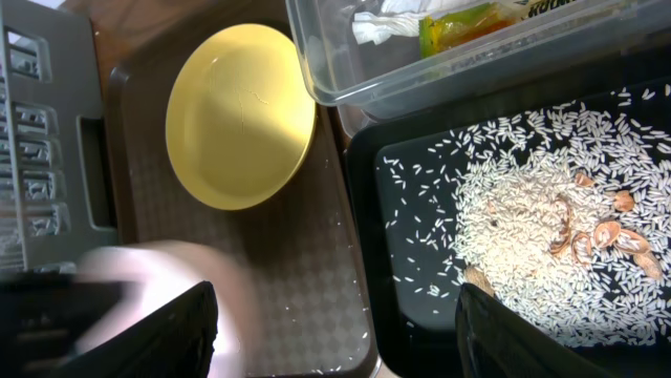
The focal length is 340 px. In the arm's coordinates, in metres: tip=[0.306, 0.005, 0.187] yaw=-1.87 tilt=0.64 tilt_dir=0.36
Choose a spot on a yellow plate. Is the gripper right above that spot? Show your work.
Yellow plate: pixel (241, 105)
Where the gripper would land: (434, 246)
Gap right in the image: about -0.193 m
Gap up in the image: about 0.135 m
Image right, in the arm's axes = (cos(yaw), sin(yaw)) = (cos(-1.87), sin(-1.87)) = (-0.295, -0.956)
Image up, in the arm's axes = (-sin(yaw), cos(yaw)) = (0.956, -0.295)
Move = gap right * image right + gap up * image up = -0.193 * (-0.295, -0.956) + 0.135 * (0.956, -0.295) = (0.186, 0.145) m
New position = tip + move = (0.306, 0.005) + (0.186, 0.145) = (0.492, 0.150) m
Length of the move = sqrt(0.186^2 + 0.145^2) = 0.236 m
Lined up (within 0.02 m)? 0.236 >= 0.02, so no
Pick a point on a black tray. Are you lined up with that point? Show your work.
Black tray: pixel (423, 355)
Where the gripper would land: (434, 246)
Gap right in the image: about -0.010 m
Gap up in the image: about -0.088 m
Image right, in the arm's axes = (cos(yaw), sin(yaw)) = (cos(-1.87), sin(-1.87)) = (-0.295, -0.956)
Image up, in the arm's axes = (-sin(yaw), cos(yaw)) = (0.956, -0.295)
Move = gap right * image right + gap up * image up = -0.010 * (-0.295, -0.956) + (-0.088) * (0.956, -0.295) = (-0.081, 0.036) m
New position = tip + move = (0.306, 0.005) + (-0.081, 0.036) = (0.225, 0.041) m
Length of the move = sqrt((-0.081)^2 + 0.036^2) = 0.089 m
Lined up (within 0.02 m)? 0.089 >= 0.02, so no
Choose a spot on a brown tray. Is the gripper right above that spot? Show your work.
Brown tray: pixel (289, 236)
Where the gripper would land: (434, 246)
Gap right in the image: about -0.134 m
Gap up in the image: about 0.001 m
Image right, in the arm's axes = (cos(yaw), sin(yaw)) = (cos(-1.87), sin(-1.87)) = (-0.295, -0.956)
Image up, in the arm's axes = (-sin(yaw), cos(yaw)) = (0.956, -0.295)
Move = gap right * image right + gap up * image up = -0.134 * (-0.295, -0.956) + 0.001 * (0.956, -0.295) = (0.040, 0.128) m
New position = tip + move = (0.306, 0.005) + (0.040, 0.128) = (0.346, 0.133) m
Length of the move = sqrt(0.040^2 + 0.128^2) = 0.134 m
Lined up (within 0.02 m)? 0.134 >= 0.02, so no
